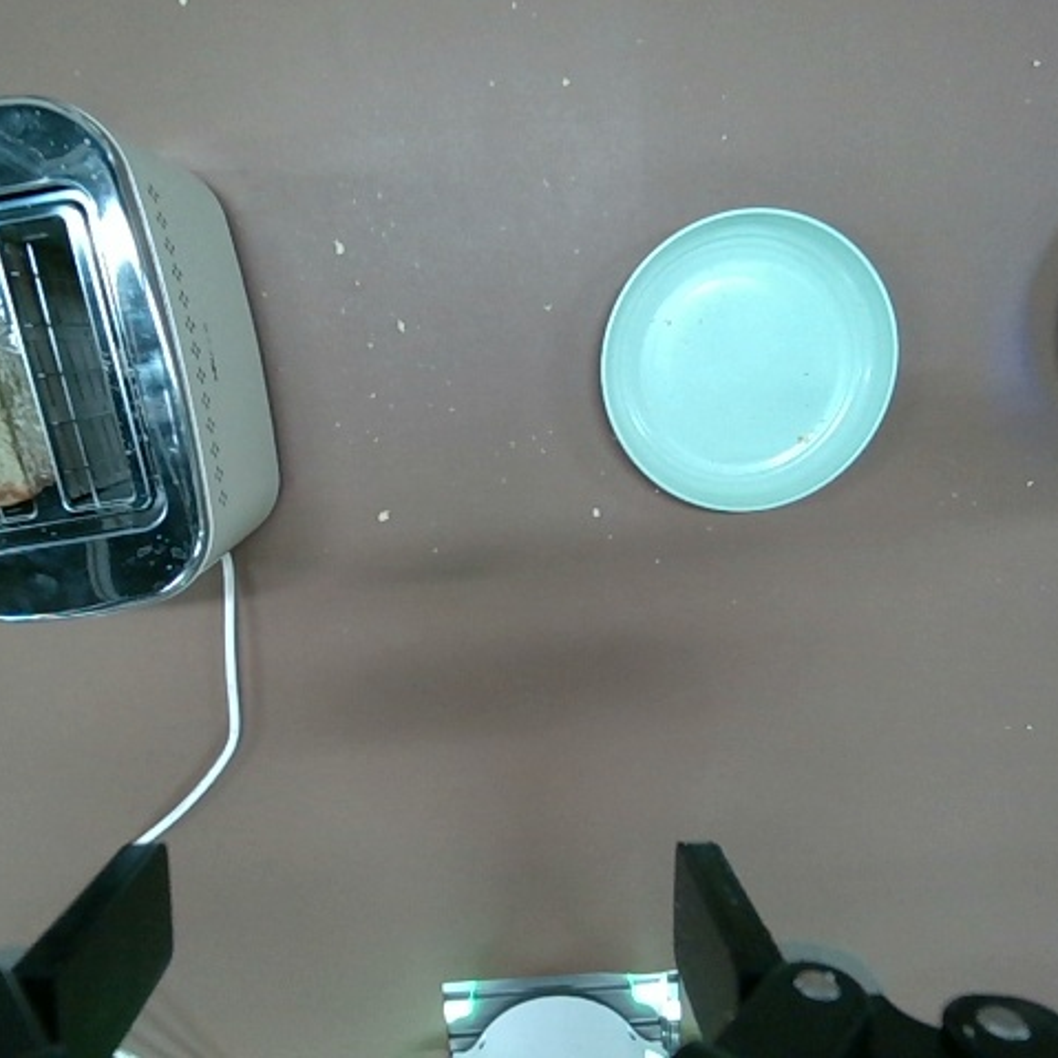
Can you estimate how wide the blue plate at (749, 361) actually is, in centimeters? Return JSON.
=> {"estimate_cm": 19.8}
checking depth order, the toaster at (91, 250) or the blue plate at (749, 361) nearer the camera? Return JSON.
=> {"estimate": "toaster"}
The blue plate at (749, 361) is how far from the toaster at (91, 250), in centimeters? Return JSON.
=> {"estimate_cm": 41.1}
